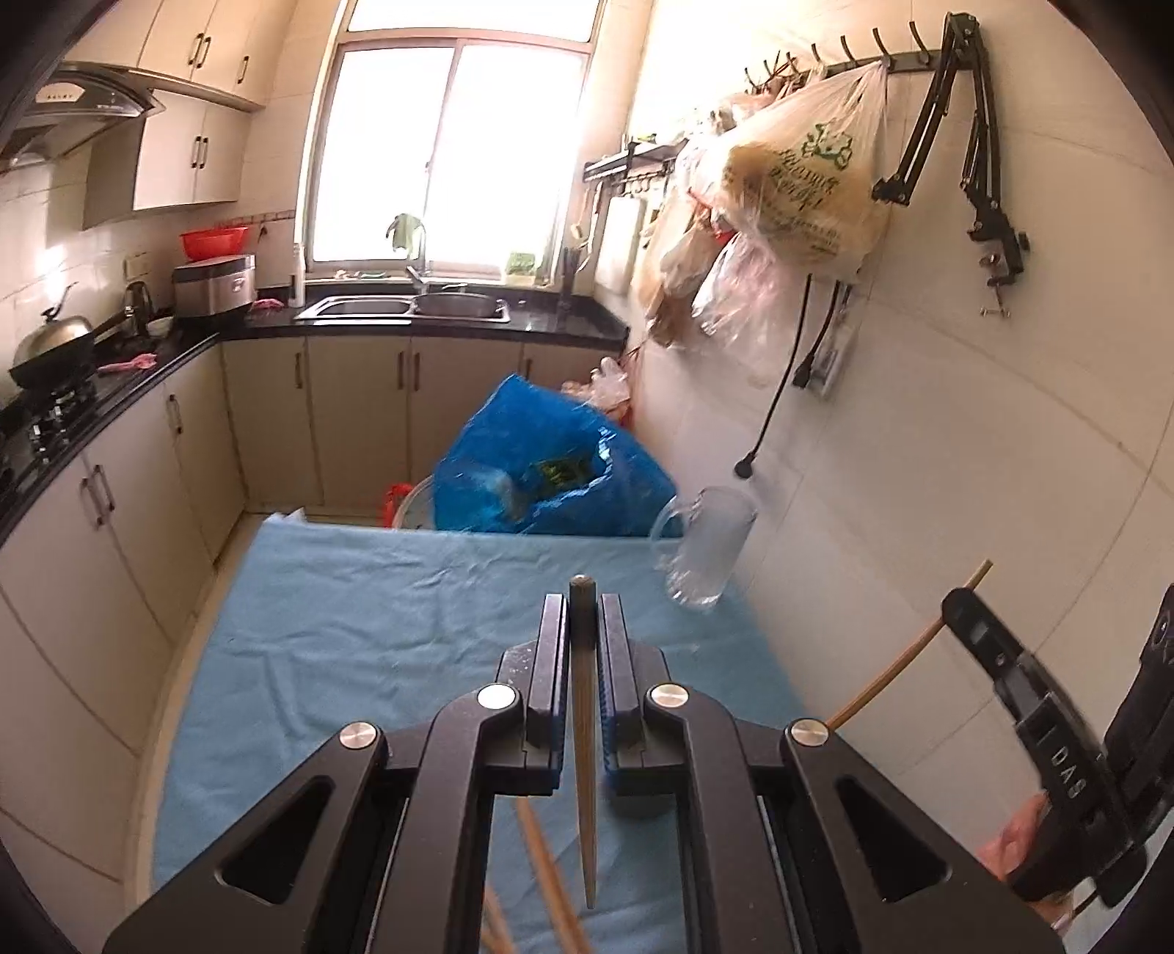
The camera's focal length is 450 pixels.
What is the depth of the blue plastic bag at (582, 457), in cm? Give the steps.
True size ≈ 40.5 cm
Endpoints: (447, 451), (656, 461)
Size in the image = √((656 - 447)² + (461 - 451)²) = 209 px
Distance from the camera = focal length · true size / size in the image = 450 · 40.5 / 209 = 87.2 cm
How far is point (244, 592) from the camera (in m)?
0.438
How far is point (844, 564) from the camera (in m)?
0.559
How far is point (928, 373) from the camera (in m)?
0.416
